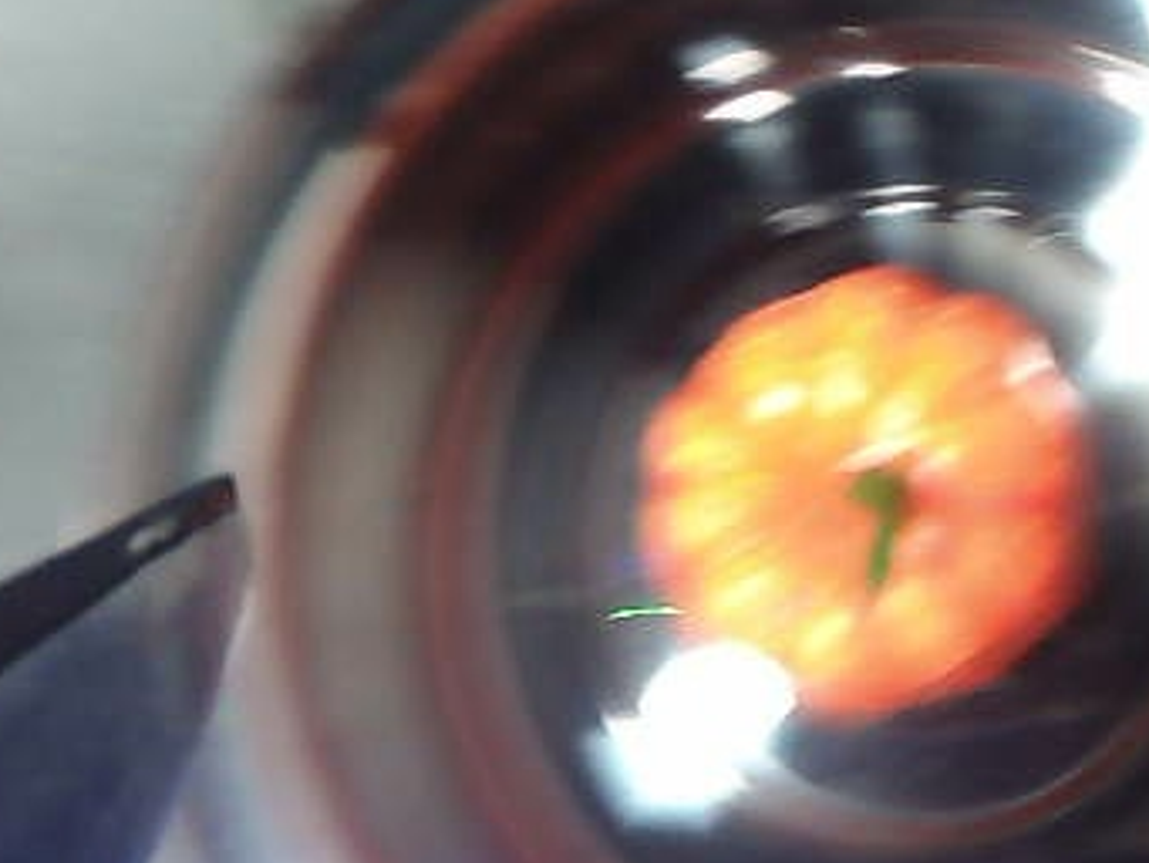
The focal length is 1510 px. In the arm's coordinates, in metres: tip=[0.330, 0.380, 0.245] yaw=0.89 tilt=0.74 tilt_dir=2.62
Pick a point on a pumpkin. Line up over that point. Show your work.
Pumpkin: pixel (867, 493)
Spot straight below the gripper: (883, 646)
Error right in the image: about -0.001 m
Error up in the image: about 0.024 m
Image right, in the arm's axes = (cos(yaw), sin(yaw)) = (cos(0.89), sin(0.89)) = (0.629, 0.777)
Image up, in the arm's axes = (-sin(yaw), cos(yaw)) = (-0.777, 0.629)
Move = error right * image right + error up * image up = -0.001 * (0.629, 0.777) + 0.024 * (-0.777, 0.629) = (-0.019, 0.014) m
New position = tip + move = (0.330, 0.380) + (-0.019, 0.014) = (0.311, 0.394) m
Length of the move = sqrt((-0.019)^2 + 0.014^2) = 0.024 m
Lined up before moving (within 0.02 m)? 0.024 >= 0.02, so no
